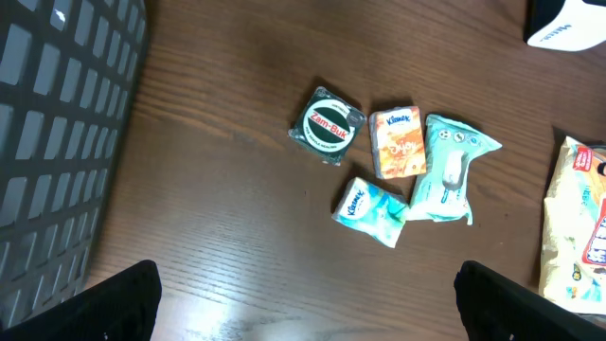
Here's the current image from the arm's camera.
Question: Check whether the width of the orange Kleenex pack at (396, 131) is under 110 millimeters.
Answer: yes

